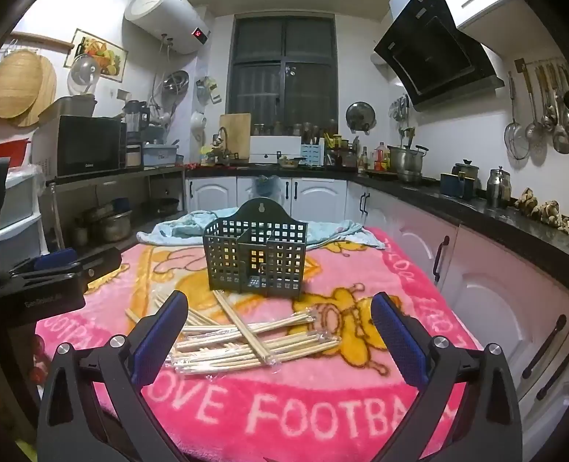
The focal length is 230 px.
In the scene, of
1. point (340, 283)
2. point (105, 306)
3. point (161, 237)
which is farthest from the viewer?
point (161, 237)

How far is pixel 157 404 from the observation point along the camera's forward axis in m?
0.156

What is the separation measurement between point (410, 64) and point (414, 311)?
1.519m

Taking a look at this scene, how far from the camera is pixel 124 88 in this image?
1075mm

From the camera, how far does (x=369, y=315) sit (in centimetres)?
33.2

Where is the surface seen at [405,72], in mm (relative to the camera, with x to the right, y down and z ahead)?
(854, -1107, 1111)

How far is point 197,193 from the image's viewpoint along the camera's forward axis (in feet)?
5.432

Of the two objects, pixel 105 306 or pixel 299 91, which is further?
pixel 299 91

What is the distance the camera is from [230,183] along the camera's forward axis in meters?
1.627

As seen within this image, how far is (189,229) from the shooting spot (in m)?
0.651

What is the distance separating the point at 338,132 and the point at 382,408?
2187 millimetres

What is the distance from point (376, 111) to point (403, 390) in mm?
2310

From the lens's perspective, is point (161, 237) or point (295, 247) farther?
point (161, 237)

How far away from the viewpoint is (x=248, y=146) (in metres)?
2.048

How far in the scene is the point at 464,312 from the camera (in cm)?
36.5

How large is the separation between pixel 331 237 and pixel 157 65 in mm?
2038

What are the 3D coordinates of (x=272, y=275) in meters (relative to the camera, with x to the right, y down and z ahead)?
(-0.020, 0.076, 0.379)

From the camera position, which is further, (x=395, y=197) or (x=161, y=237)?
(x=395, y=197)

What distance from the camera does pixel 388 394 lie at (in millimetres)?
183

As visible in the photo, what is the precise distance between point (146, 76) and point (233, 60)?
104.0cm

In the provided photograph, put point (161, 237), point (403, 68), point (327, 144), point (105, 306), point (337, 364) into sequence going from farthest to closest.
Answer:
point (327, 144) → point (403, 68) → point (161, 237) → point (105, 306) → point (337, 364)

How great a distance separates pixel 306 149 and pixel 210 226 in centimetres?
184.5

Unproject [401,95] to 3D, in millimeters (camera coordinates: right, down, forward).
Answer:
(1073, -1227, 1568)
